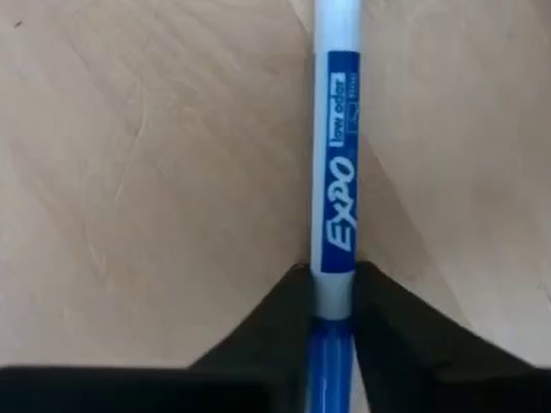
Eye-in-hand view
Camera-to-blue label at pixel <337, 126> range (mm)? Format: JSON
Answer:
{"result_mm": 86}
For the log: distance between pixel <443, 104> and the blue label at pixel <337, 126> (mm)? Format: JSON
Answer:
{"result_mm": 22}
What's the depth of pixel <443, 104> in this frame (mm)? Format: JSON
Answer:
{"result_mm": 85}
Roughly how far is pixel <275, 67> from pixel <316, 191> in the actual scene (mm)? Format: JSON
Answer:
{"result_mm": 27}
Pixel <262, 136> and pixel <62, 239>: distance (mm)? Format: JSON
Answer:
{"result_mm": 48}
